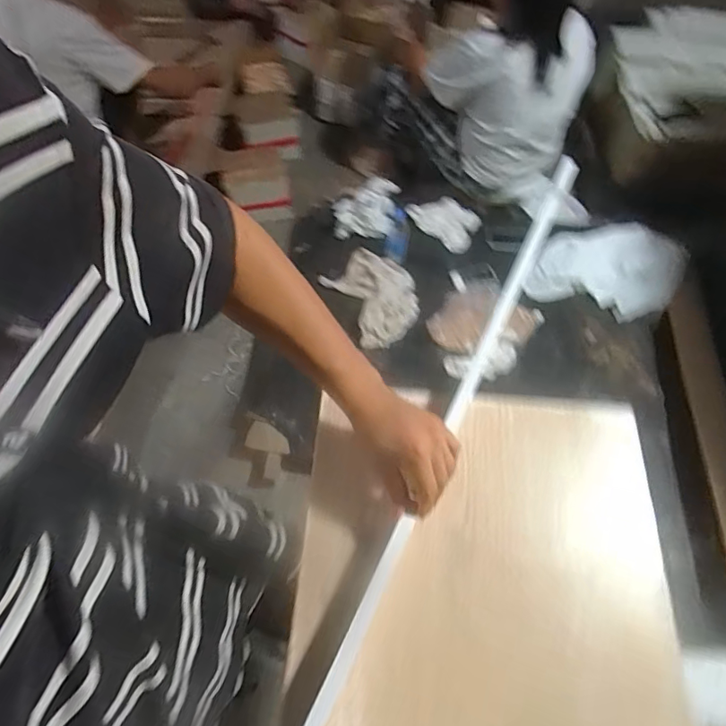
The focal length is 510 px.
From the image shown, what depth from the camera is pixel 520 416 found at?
2.082ft

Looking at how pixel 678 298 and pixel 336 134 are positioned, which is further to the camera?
pixel 336 134

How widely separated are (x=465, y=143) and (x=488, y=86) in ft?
0.644

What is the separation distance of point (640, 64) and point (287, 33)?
4.634ft

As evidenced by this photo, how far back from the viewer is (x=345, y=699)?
47.5 cm

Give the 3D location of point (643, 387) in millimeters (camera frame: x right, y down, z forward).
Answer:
(845, 74, 1537)

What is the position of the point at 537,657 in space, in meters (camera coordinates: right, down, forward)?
(0.181, 0.305, 0.529)

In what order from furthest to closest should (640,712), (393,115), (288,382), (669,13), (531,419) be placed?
(669,13)
(393,115)
(288,382)
(531,419)
(640,712)

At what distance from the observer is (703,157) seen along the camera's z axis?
1.698 meters

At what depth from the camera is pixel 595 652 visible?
523 millimetres

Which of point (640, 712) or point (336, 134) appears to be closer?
point (640, 712)

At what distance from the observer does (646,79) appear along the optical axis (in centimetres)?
190.1

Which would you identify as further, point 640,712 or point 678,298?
point 678,298

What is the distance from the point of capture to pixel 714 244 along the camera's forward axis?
1.654 metres

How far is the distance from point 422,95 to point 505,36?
28.5cm

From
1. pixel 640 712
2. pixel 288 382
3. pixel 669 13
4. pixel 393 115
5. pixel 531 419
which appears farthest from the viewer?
pixel 669 13

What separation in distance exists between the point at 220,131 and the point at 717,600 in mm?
2131

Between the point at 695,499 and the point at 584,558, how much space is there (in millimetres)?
1084

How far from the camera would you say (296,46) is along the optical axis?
216.9 centimetres

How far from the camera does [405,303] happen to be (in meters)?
1.624

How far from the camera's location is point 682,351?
1.629 m

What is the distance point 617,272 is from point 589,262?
9.1 cm

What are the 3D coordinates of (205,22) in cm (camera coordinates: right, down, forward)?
(-63.6, -137.4, 206.4)
